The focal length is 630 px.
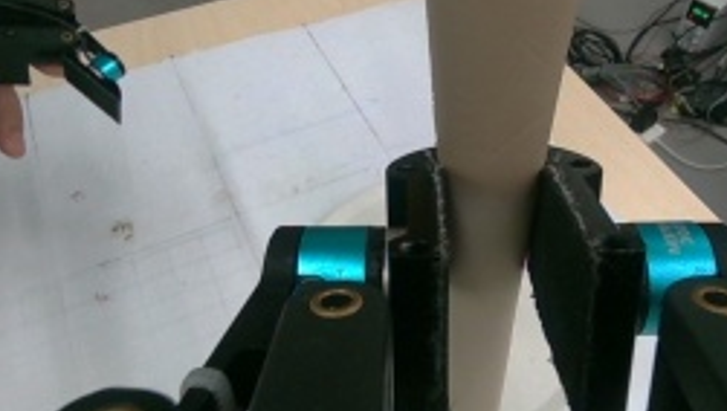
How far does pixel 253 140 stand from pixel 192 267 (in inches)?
4.87

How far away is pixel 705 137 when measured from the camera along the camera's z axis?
1400 millimetres

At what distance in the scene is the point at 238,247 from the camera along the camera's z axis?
18.05 inches

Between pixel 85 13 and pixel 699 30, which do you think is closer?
pixel 699 30

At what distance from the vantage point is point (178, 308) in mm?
430

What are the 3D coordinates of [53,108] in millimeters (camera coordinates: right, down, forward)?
(-258, -82, 549)

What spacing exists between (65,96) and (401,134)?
290 mm

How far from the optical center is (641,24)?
5.472ft

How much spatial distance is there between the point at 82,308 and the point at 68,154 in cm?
14.5

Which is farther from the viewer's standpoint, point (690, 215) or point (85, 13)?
point (85, 13)

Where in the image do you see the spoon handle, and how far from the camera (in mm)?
(511, 7), 70 mm

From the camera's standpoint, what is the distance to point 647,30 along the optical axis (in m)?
1.648

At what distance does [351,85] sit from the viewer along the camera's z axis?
56.1 cm

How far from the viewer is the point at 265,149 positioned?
51.6cm

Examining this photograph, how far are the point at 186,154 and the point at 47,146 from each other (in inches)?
4.39

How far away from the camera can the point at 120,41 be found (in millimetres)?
630

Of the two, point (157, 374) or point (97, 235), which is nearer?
point (157, 374)

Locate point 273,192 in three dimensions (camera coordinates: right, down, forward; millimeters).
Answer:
(-67, -10, 488)
